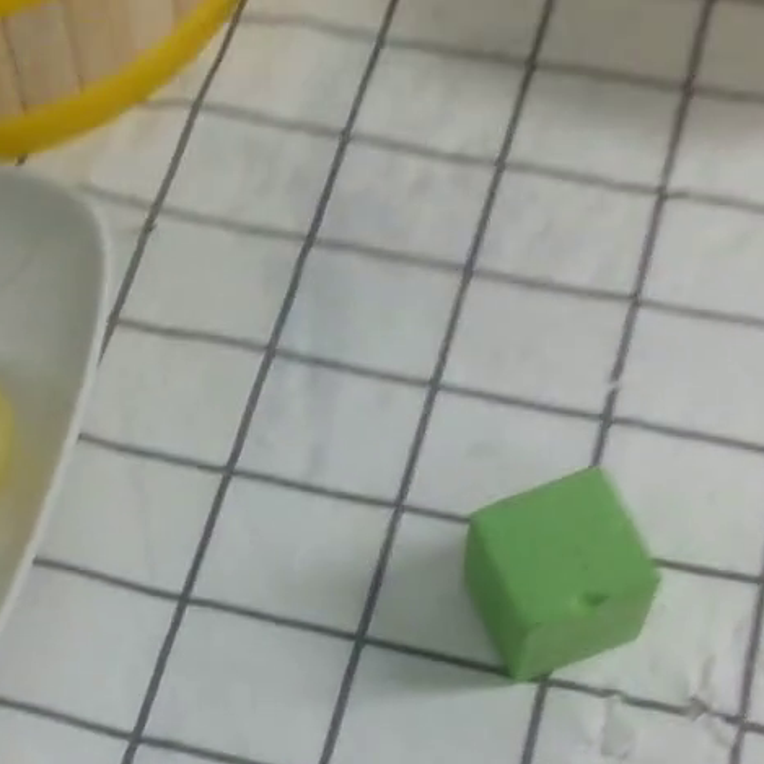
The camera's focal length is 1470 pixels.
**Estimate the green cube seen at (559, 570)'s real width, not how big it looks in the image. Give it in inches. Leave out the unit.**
1.7

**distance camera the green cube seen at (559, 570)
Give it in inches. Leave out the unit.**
13.6

